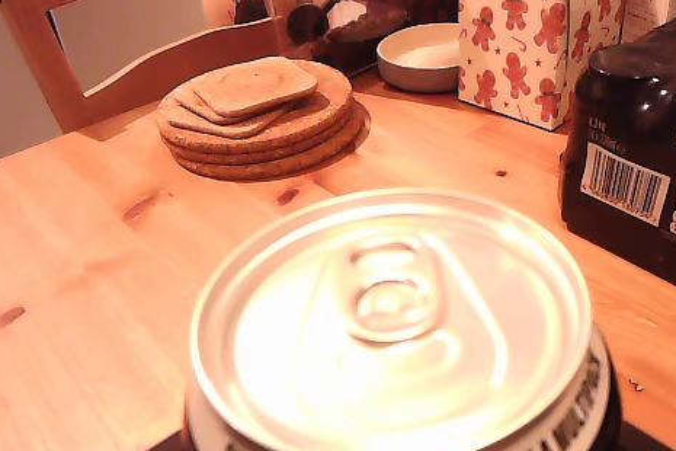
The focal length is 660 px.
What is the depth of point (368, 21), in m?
0.72
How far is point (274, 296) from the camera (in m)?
0.09
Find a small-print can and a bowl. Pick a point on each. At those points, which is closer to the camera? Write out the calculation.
Small-print can: pixel (404, 413), depth ≈ 7.3 cm
Bowl: pixel (416, 58), depth ≈ 69.9 cm
Compare the depths: 7.3 < 69.9
Answer: small-print can
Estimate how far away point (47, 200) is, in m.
0.57
